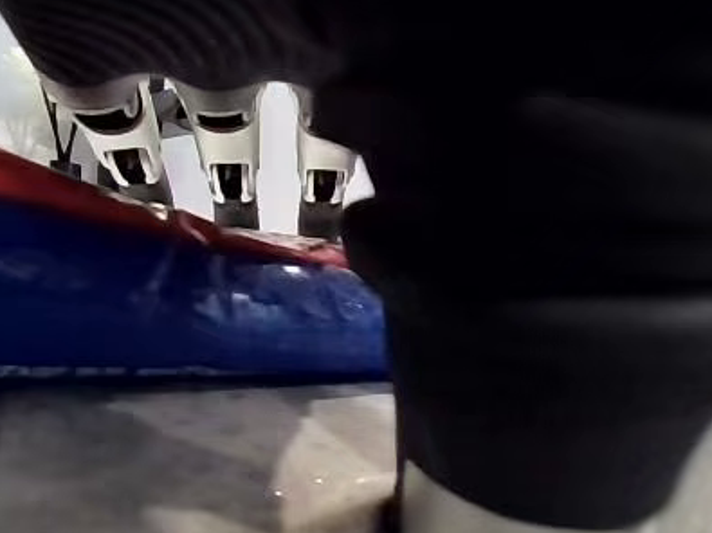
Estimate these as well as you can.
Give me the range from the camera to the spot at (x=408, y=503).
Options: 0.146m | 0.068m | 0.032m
0.068m
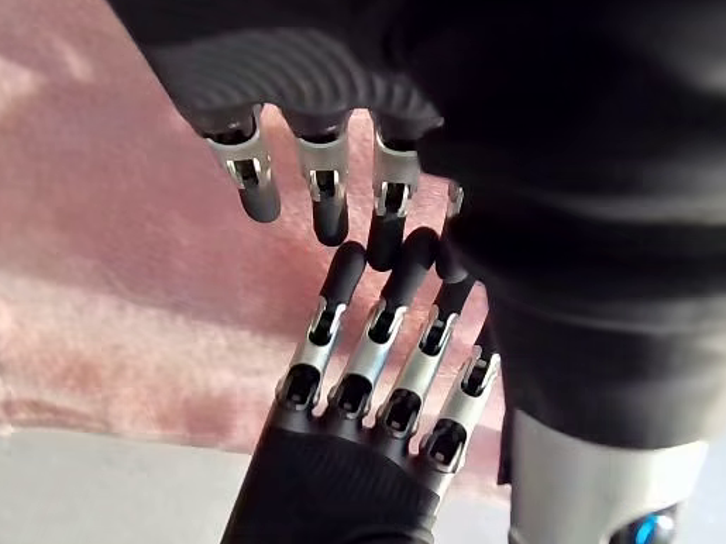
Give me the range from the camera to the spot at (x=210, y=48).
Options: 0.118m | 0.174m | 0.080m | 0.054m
0.080m
